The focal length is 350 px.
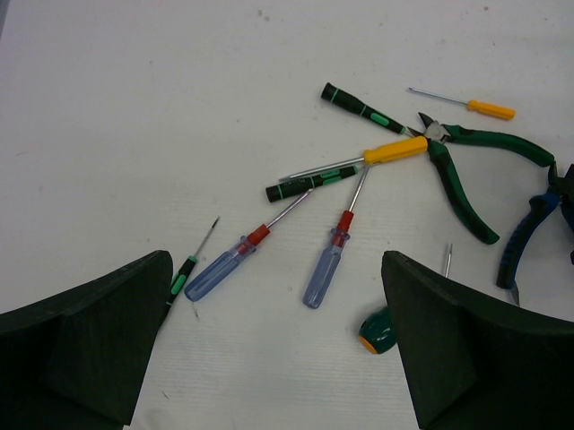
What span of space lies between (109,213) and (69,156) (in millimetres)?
80

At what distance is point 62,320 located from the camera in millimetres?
79

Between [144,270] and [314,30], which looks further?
[314,30]

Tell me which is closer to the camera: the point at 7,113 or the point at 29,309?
the point at 29,309

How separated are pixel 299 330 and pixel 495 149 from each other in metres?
0.286

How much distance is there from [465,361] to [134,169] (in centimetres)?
36.5

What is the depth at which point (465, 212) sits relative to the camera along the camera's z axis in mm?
352

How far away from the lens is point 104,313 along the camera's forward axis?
96 millimetres

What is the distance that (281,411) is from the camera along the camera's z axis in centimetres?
33.1

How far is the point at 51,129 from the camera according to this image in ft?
1.237

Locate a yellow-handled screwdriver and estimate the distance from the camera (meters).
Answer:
(395, 150), 0.361 meters

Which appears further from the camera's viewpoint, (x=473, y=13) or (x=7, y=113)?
(x=473, y=13)

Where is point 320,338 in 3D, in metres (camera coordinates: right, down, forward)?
(0.031, 0.116, 0.343)

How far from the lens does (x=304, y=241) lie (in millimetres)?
358

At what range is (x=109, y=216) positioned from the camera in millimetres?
361

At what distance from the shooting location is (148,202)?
36.4 centimetres

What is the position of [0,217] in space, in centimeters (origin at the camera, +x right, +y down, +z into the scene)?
(-30.1, -0.3, 36.0)

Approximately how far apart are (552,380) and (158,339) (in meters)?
0.345
